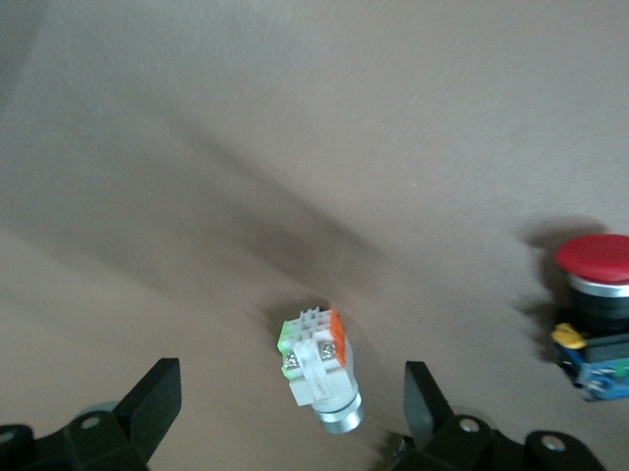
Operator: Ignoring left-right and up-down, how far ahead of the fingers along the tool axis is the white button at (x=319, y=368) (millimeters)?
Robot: Estimated 21 millimetres.
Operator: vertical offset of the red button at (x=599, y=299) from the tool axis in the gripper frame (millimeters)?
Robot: Go 34 millimetres up.
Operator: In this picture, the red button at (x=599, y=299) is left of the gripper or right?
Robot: Easy: right.
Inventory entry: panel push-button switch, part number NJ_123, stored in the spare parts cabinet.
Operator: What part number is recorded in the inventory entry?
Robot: NJ_123
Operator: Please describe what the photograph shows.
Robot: The photograph shows two electrical push-button components on a plain, light-coloured surface, with the black jaws of a gripper visible along the bottom edge.
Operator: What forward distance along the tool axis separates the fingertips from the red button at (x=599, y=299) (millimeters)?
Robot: 11 millimetres more.
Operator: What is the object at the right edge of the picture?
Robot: A red mushroom-head push button
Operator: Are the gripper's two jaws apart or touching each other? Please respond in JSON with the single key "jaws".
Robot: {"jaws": "apart"}
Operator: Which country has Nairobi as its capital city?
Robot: Nairobi is the capital city of Kenya.
